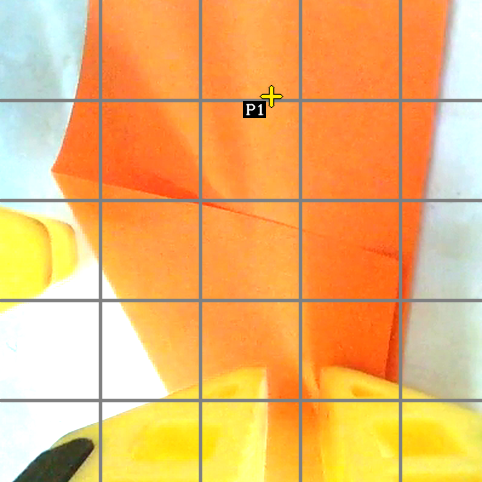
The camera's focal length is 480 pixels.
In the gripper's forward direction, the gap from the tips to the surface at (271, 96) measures three centimetres.
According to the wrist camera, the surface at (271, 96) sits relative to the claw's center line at five centimetres up.
